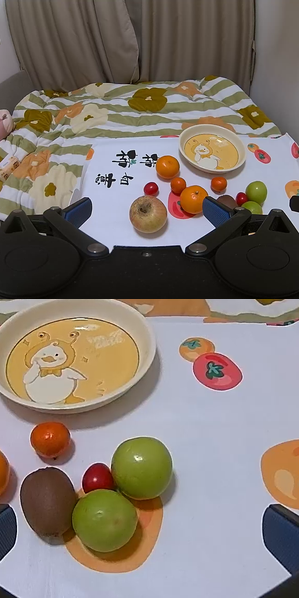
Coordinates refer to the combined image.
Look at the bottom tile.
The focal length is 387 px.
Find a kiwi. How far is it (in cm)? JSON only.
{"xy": [47, 501], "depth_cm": 31.8}
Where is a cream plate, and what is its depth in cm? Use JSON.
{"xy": [74, 304], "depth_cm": 50.3}
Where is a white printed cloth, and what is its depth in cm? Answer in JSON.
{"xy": [224, 429], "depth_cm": 40.6}
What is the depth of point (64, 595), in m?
0.296
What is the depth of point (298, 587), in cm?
6.5
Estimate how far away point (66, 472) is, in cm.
37.3
